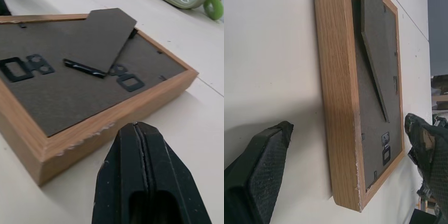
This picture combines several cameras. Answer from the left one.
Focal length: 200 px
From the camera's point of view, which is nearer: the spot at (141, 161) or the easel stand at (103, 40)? The spot at (141, 161)
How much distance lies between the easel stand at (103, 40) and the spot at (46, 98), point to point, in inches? 3.4in
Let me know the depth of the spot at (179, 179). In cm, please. 6.2cm
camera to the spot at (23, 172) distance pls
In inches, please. 4.2in
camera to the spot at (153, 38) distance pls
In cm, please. 28.9cm
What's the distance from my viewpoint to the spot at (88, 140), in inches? 4.2in
